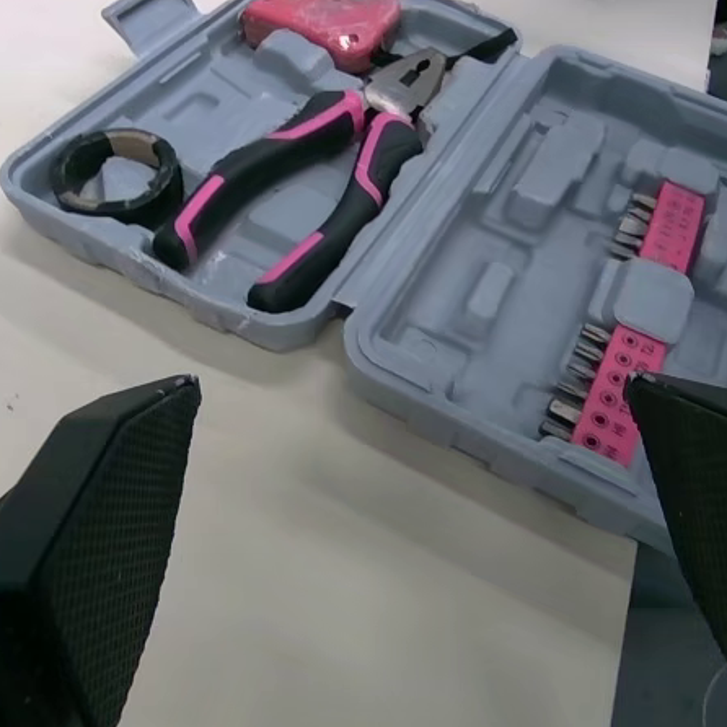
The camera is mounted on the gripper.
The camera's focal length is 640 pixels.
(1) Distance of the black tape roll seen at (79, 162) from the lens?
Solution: 21.5 cm
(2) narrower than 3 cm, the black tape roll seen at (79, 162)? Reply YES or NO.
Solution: NO
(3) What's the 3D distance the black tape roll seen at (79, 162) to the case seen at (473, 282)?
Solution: 13.8 cm
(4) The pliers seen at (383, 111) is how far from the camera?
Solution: 24.2 cm
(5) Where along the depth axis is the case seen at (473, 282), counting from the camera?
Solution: 20.2 cm
